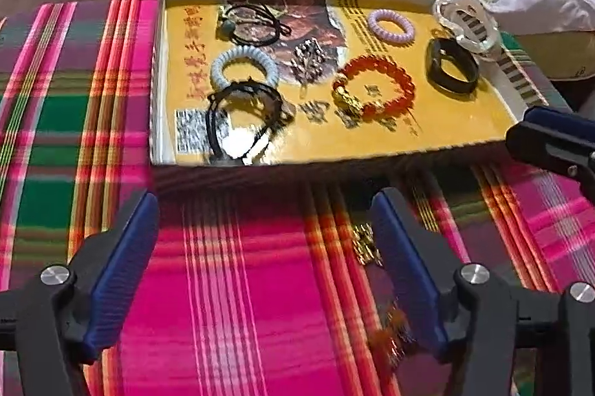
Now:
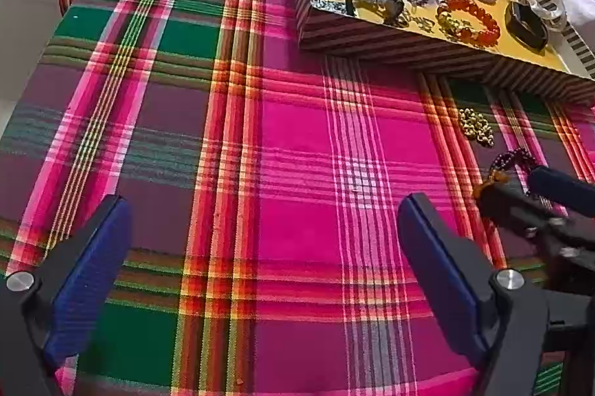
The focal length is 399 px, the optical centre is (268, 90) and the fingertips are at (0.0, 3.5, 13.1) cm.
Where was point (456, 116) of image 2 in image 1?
[349, 238]
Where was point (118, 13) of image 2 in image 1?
out of view
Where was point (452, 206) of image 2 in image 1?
[337, 360]
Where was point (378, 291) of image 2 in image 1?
out of view
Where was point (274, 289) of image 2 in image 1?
out of view
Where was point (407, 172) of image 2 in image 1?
[282, 331]
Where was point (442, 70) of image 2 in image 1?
[334, 176]
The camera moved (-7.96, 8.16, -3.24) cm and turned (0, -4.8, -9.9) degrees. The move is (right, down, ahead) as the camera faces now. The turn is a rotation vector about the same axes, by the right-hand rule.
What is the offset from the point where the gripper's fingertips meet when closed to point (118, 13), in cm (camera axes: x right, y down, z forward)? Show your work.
In image 1: out of view, so can't triangulate
Estimated depth ≈ 26.2 cm
Right of the camera ≈ -10.5 cm
Down from the camera ≈ -5.4 cm
From the fingertips = (right, down, depth) − fingertips = (-10.5, -5.4, 26.2) − (0.0, 3.5, 13.1) = (-10.5, -8.9, 13.1) cm
Between the fingers? no
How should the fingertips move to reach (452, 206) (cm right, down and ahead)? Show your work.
In image 1: (337, 360)
Lens distortion: too large to triangulate
Estimated depth ≈ 20.3 cm
Right of the camera ≈ 10.5 cm
Down from the camera ≈ 6.6 cm
From the fingertips = (right, down, depth) − fingertips = (10.5, 6.6, 20.3) − (0.0, 3.5, 13.1) = (10.5, 3.1, 7.2) cm
Between the fingers? no
